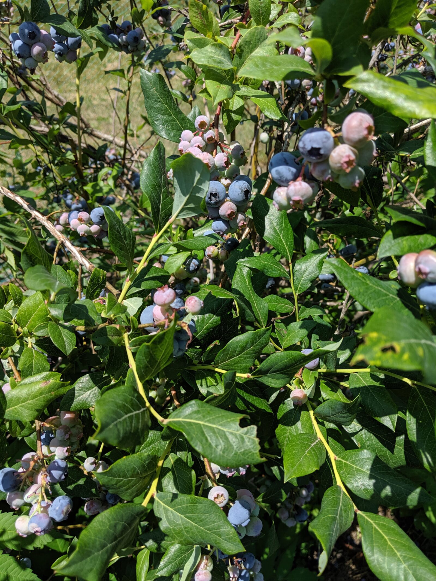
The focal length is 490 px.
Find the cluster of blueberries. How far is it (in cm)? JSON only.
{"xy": [220, 182], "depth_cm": 31.7}
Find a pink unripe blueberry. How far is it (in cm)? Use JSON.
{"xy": [357, 128], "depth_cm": 20.4}
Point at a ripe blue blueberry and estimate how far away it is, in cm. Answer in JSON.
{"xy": [316, 144], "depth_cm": 21.0}
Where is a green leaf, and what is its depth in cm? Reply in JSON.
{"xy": [217, 433], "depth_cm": 22.5}
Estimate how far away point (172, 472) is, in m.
0.294
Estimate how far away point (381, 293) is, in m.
0.233
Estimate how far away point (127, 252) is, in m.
0.291
